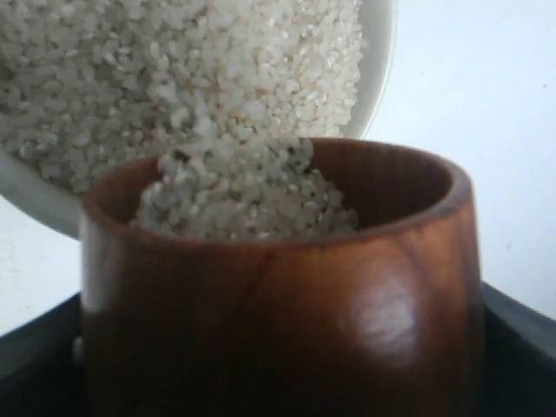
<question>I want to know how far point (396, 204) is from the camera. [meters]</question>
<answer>It's about 0.111 meters away.</answer>
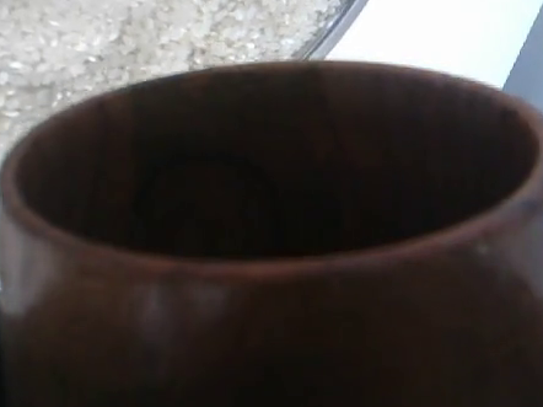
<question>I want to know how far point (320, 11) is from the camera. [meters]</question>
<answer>It's about 0.203 meters away.</answer>
